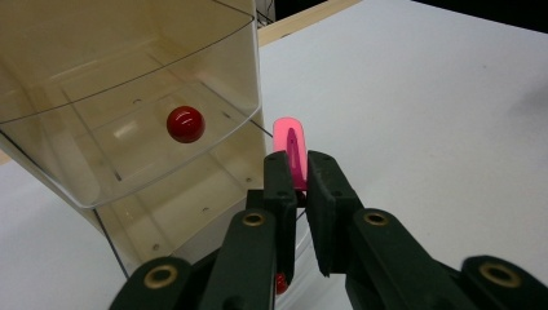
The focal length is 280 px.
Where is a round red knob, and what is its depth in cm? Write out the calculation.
Pixel: (185, 123)
Endpoints: (167, 124), (204, 124)
Span in the image = 204 - 167 = 37 px
Real span ~ 1.7 cm
Distance = focal length * real span / span in the image = 280 * 1.7 / 37 = 12.9 cm
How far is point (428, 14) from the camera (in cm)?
53.5
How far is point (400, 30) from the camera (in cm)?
49.4
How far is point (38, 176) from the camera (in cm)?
12.1
